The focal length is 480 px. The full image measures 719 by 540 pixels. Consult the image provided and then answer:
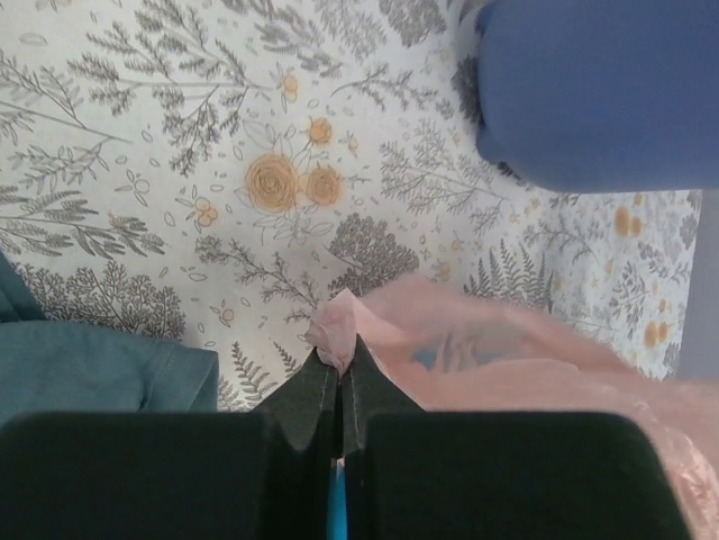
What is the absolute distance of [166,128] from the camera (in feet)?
0.93

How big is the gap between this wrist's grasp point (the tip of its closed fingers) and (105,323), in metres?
0.18

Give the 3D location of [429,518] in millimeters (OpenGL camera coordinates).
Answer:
(4, -15, -30)

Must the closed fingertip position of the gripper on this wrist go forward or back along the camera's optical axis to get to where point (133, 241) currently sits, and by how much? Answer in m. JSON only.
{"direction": "forward", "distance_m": 0.126}

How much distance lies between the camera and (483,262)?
46.3cm

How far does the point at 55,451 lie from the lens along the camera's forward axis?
0.03 meters

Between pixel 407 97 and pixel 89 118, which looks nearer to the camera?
pixel 89 118

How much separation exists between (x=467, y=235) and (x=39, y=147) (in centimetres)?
33.5

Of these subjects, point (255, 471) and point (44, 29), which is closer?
point (255, 471)

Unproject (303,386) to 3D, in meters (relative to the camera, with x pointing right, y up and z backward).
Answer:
(-0.011, -0.023, -0.097)

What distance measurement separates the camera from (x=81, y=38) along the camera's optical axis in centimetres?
25.7

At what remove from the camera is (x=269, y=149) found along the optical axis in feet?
1.07

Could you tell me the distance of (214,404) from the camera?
294 millimetres

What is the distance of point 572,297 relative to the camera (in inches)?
21.96

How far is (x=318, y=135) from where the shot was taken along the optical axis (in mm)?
349

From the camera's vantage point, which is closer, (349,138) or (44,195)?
(44,195)

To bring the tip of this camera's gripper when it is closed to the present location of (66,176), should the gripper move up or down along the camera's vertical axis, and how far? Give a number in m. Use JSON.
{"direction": "up", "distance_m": 0.071}

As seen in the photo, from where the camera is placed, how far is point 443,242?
0.43 meters

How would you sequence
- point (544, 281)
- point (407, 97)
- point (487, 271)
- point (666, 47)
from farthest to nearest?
point (544, 281)
point (487, 271)
point (407, 97)
point (666, 47)

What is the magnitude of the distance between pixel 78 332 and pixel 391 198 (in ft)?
0.80

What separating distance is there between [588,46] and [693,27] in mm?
65

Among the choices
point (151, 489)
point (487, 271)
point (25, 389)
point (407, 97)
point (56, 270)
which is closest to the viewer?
point (151, 489)

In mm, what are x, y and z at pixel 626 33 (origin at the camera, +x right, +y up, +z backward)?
(171, 152, -312)

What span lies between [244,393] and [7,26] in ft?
0.79

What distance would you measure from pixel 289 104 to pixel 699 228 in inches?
32.00

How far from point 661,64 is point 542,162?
0.12 metres

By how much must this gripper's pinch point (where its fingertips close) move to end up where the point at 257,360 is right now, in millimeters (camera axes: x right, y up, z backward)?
(-64, -41, -176)
